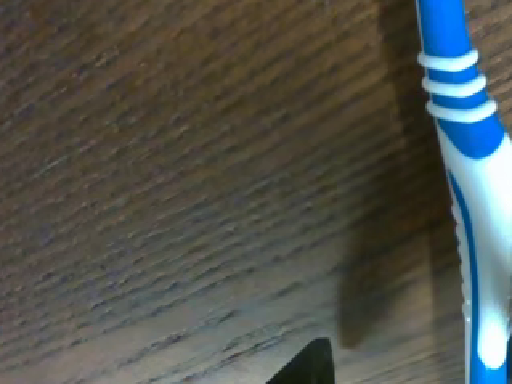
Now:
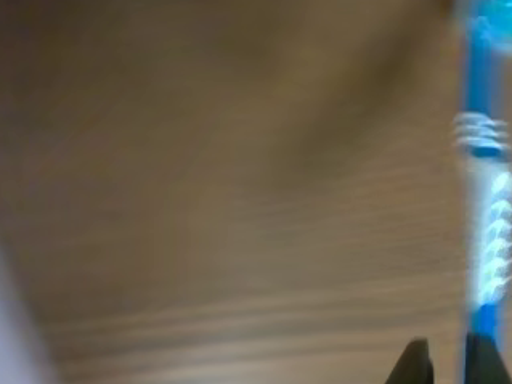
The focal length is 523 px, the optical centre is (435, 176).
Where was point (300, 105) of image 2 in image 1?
out of view
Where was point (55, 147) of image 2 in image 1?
out of view
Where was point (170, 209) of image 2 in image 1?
out of view
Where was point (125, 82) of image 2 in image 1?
out of view
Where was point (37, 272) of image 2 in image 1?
out of view
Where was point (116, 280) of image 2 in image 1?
out of view
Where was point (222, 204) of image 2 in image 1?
out of view
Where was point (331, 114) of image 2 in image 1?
out of view
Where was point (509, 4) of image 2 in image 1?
out of view
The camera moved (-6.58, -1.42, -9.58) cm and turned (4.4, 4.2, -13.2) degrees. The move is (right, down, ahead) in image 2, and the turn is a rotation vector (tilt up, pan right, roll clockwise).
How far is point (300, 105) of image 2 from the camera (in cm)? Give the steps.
Match in image 1: out of view, so can't triangulate
Estimated depth: about 18.1 cm
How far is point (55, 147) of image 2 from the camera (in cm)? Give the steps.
Match in image 1: out of view, so can't triangulate
Estimated depth: about 19.5 cm
